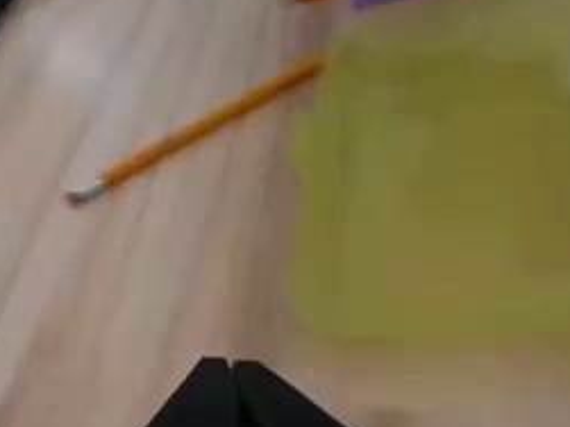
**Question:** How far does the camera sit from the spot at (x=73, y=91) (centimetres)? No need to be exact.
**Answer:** About 47 cm

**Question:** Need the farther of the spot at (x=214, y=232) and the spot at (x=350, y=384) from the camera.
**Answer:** The spot at (x=214, y=232)

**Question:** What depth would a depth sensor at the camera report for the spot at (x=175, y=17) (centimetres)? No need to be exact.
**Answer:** About 52 cm

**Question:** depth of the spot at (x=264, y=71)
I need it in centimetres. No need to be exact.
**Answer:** About 44 cm

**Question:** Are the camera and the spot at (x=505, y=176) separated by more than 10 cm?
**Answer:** Yes

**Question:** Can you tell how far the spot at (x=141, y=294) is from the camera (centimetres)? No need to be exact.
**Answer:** About 32 cm

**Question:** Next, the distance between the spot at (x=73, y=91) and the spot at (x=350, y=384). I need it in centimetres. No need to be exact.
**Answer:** About 29 cm

